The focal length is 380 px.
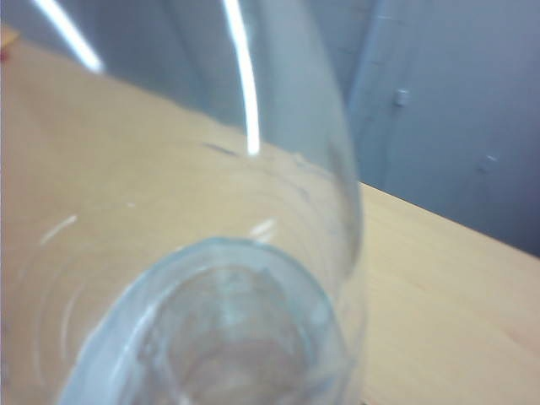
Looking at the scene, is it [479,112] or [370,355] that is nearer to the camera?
[370,355]

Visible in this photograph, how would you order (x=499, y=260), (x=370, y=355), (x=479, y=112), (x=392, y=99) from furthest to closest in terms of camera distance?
(x=392, y=99) > (x=479, y=112) > (x=499, y=260) > (x=370, y=355)

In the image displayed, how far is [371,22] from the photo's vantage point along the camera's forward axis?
158.5 cm

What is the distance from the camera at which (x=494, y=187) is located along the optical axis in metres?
1.568

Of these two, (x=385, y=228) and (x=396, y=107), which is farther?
(x=396, y=107)

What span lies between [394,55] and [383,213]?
50.58 inches

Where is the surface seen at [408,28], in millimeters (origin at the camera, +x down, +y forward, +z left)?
(-688, 1533, -532)

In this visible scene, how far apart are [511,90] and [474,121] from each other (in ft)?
0.535

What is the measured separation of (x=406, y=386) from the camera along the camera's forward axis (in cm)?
29.3

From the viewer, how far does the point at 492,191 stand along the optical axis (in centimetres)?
157.5

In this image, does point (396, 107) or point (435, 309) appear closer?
point (435, 309)

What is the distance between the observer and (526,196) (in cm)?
152.3

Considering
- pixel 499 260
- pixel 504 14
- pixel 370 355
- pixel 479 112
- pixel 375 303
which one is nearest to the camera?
pixel 370 355

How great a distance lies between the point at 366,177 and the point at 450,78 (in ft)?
1.788

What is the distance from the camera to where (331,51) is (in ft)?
5.563

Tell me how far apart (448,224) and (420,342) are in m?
0.251

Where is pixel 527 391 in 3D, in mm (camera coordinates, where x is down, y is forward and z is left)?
(157, 316, -209)

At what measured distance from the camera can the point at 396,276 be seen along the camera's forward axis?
0.408 metres

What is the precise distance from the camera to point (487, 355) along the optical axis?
13.38 inches

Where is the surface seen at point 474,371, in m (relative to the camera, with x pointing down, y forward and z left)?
(0.142, 0.321, -0.167)

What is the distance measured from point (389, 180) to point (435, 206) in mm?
230

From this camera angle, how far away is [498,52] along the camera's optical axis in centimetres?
142.3

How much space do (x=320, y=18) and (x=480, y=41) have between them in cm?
64.5
